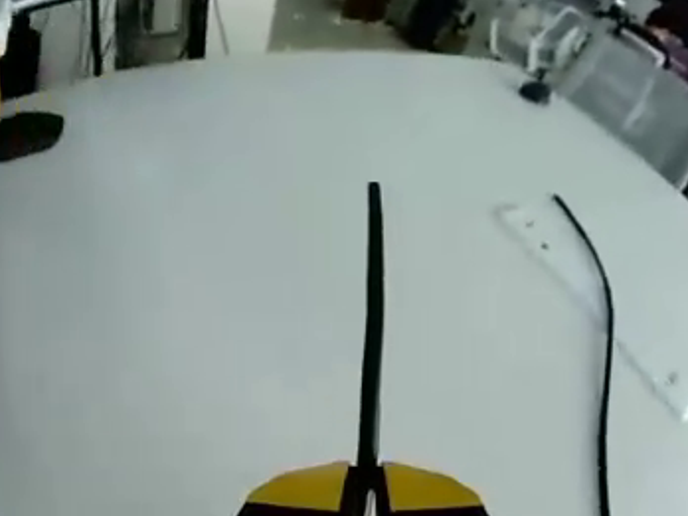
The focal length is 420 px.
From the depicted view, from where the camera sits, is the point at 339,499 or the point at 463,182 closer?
the point at 339,499

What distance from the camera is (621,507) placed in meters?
0.22

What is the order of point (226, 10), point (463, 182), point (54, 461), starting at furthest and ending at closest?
point (226, 10), point (463, 182), point (54, 461)

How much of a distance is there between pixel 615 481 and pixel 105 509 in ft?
1.11

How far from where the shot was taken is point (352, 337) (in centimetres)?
28.5

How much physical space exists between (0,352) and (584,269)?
0.53 metres

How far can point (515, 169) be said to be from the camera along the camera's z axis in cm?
51.9

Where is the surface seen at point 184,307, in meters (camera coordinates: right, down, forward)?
(-0.109, 0.034, 0.272)

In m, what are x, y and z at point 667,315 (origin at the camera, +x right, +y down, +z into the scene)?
(0.379, 0.066, 0.384)

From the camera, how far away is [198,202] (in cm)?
34.7

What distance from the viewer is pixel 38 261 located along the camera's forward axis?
0.869ft

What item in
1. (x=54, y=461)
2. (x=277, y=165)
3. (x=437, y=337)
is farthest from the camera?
(x=277, y=165)

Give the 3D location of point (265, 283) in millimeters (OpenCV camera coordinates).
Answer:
(-57, 19, 302)

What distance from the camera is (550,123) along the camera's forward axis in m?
0.70

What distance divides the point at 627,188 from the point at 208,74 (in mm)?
693

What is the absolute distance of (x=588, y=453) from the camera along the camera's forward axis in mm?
249

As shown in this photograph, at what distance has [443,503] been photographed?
0.08 meters

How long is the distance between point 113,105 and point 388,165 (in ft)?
1.11

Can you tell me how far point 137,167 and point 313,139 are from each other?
193 mm

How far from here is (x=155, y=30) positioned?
6.105 feet

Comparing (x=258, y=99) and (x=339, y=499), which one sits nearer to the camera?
(x=339, y=499)

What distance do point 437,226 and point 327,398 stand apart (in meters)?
0.21

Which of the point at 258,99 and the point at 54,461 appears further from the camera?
the point at 258,99
